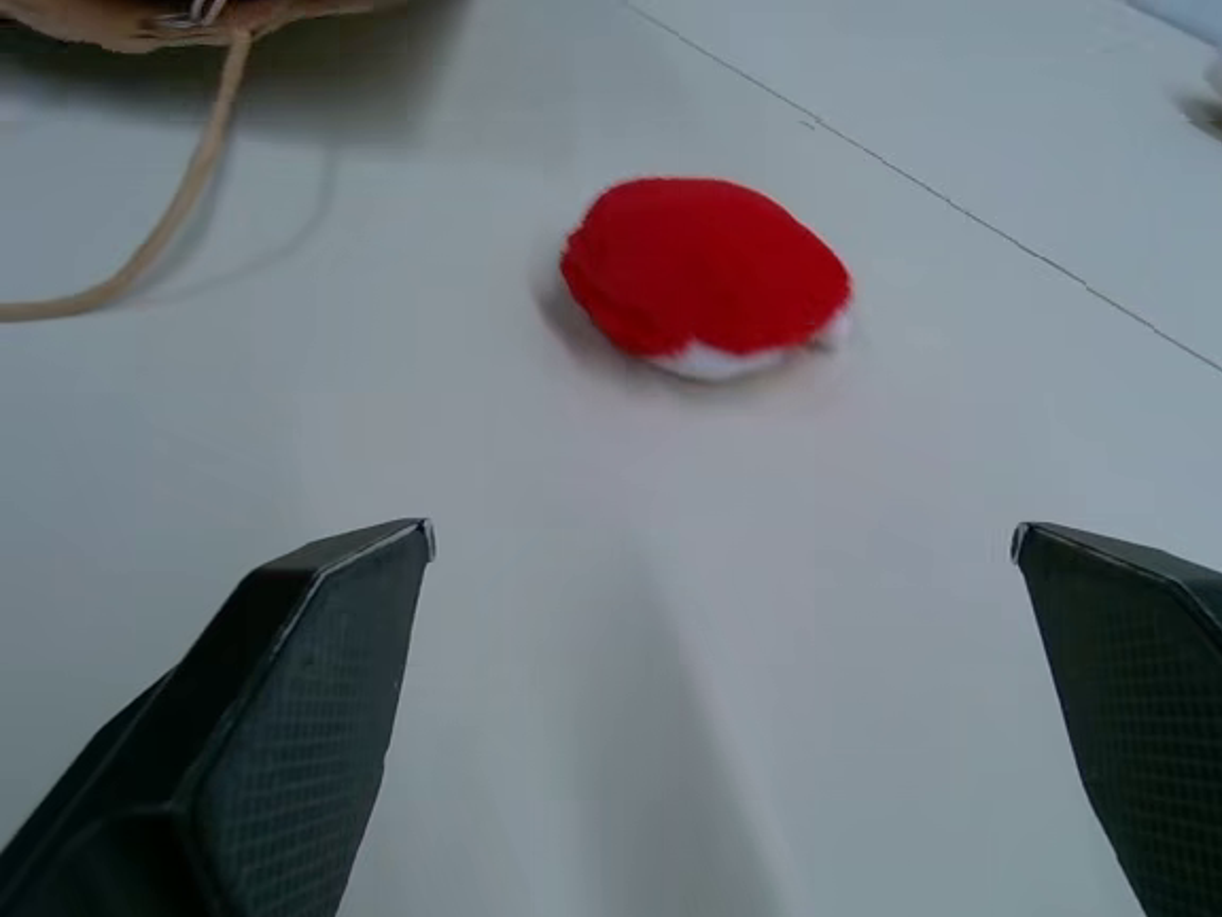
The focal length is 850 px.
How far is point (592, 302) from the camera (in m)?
0.208
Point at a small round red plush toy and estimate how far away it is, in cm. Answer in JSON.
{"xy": [694, 272], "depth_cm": 20.9}
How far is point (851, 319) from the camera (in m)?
0.252
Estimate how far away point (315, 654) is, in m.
0.069
